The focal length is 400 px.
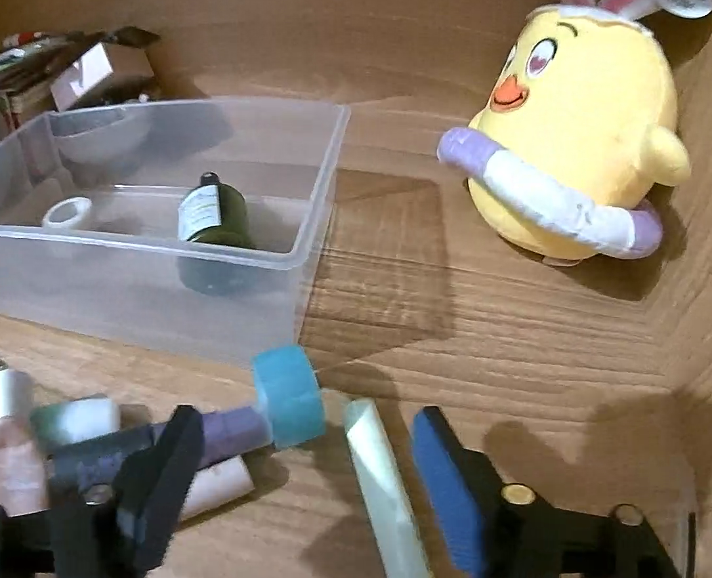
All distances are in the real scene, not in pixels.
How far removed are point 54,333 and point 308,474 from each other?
0.162 m

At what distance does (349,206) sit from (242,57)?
178 mm

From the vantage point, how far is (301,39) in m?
0.299

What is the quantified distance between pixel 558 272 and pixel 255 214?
21.6cm

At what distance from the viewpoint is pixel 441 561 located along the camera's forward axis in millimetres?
126

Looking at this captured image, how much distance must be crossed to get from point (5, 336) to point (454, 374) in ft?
0.841

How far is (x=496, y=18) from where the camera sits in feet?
0.869

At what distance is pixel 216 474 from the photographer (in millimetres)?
129

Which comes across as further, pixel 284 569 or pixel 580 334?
pixel 580 334

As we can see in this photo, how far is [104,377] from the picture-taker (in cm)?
16.7

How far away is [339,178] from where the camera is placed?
31.9 cm

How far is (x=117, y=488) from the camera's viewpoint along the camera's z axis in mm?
64

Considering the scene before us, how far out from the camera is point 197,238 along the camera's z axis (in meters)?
0.183

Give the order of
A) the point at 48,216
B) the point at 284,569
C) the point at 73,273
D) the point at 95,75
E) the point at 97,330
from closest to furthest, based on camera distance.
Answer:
the point at 284,569, the point at 73,273, the point at 97,330, the point at 48,216, the point at 95,75

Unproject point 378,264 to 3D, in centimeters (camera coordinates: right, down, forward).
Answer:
(1.4, -1.5, 24.4)

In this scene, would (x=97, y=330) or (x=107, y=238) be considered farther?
(x=97, y=330)

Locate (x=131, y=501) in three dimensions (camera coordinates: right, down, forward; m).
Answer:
(-0.042, 0.041, 0.061)

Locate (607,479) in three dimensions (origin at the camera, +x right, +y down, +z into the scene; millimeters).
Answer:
(125, 87, 152)

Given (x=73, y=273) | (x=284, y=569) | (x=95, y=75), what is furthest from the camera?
(x=95, y=75)

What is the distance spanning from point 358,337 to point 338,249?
0.070 meters

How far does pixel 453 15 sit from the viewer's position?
10.63 inches

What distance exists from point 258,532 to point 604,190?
9.10 inches

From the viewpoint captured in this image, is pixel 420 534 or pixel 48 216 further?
pixel 48 216
